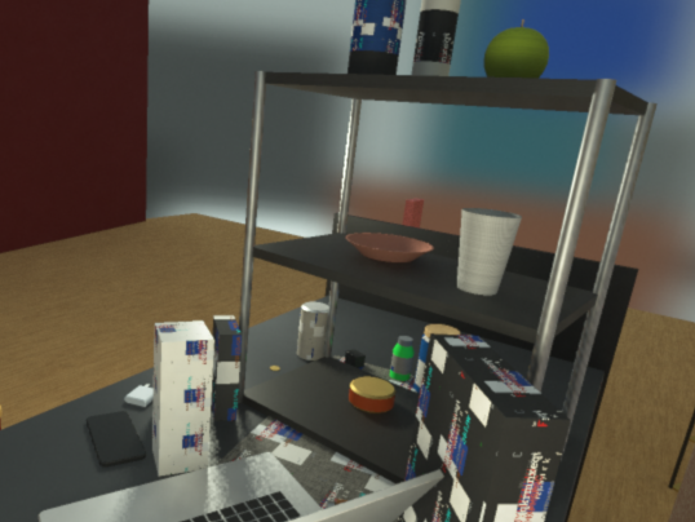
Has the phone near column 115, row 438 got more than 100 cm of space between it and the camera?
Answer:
no
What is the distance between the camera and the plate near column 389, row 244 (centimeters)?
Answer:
103.3
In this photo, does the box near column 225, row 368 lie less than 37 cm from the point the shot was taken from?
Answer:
no
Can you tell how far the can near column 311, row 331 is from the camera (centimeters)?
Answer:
119.8
